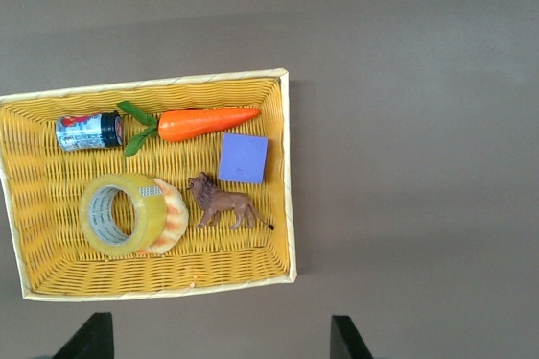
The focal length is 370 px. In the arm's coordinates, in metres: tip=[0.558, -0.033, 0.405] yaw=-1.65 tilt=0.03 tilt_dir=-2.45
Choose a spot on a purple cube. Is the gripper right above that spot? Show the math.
Purple cube: pixel (244, 153)
Going straight down, the gripper lands at: (234, 193)
Offset right in the image ≈ 0.014 m
Offset up in the image ≈ 0.060 m
Image right, in the arm's axes = (cos(yaw), sin(yaw)) = (cos(-1.65), sin(-1.65)) = (-0.079, -0.997)
Image up, in the arm's axes = (-sin(yaw), cos(yaw)) = (0.997, -0.079)
Move = offset right × image right + offset up × image up = 0.014 × (-0.079, -0.997) + 0.060 × (0.997, -0.079) = (0.059, -0.019) m
Goal = tip + move = (0.558, -0.033) + (0.059, -0.019) = (0.617, -0.052) m
Distance to move = √(0.059² + (-0.019)²) = 0.062 m
Lined up (within 0.02 m)? 0.062 ≥ 0.02, so no
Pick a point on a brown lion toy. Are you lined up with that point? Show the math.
Brown lion toy: pixel (214, 201)
Going straight down, the gripper lands at: (234, 193)
Offset right in the image ≈ -0.028 m
Offset up in the image ≈ -0.008 m
Image right, in the arm's axes = (cos(yaw), sin(yaw)) = (cos(-1.65), sin(-1.65)) = (-0.079, -0.997)
Image up, in the arm's axes = (-sin(yaw), cos(yaw)) = (0.997, -0.079)
Move = offset right × image right + offset up × image up = -0.028 × (-0.079, -0.997) + (-0.008) × (0.997, -0.079) = (-0.006, 0.029) m
Goal = tip + move = (0.558, -0.033) + (-0.006, 0.029) = (0.552, -0.004) m
Distance to move = √((-0.006)² + 0.029²) = 0.030 m
Lined up (within 0.02 m)? 0.030 ≥ 0.02, so no
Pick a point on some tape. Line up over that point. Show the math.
Tape: pixel (104, 234)
Going straight down, the gripper lands at: (234, 193)
Offset right in the image ≈ -0.181 m
Offset up in the image ≈ -0.052 m
Image right, in the arm's axes = (cos(yaw), sin(yaw)) = (cos(-1.65), sin(-1.65)) = (-0.079, -0.997)
Image up, in the arm's axes = (-sin(yaw), cos(yaw)) = (0.997, -0.079)
Move = offset right × image right + offset up × image up = -0.181 × (-0.079, -0.997) + (-0.052) × (0.997, -0.079) = (-0.038, 0.185) m
Goal = tip + move = (0.558, -0.033) + (-0.038, 0.185) = (0.520, 0.152) m
Distance to move = √((-0.038)² + 0.185²) = 0.189 m
Lined up already (within 0.02 m)? 0.189 ≥ 0.02, so no
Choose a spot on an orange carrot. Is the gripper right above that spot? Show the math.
Orange carrot: pixel (177, 125)
Going straight down, the gripper lands at: (234, 193)
Offset right in the image ≈ -0.075 m
Offset up in the image ≈ 0.098 m
Image right, in the arm's axes = (cos(yaw), sin(yaw)) = (cos(-1.65), sin(-1.65)) = (-0.079, -0.997)
Image up, in the arm's axes = (-sin(yaw), cos(yaw)) = (0.997, -0.079)
Move = offset right × image right + offset up × image up = -0.075 × (-0.079, -0.997) + 0.098 × (0.997, -0.079) = (0.104, 0.067) m
Goal = tip + move = (0.558, -0.033) + (0.104, 0.067) = (0.662, 0.034) m
Distance to move = √(0.104² + 0.067²) = 0.124 m
Lined up (within 0.02 m)? 0.124 ≥ 0.02, so no
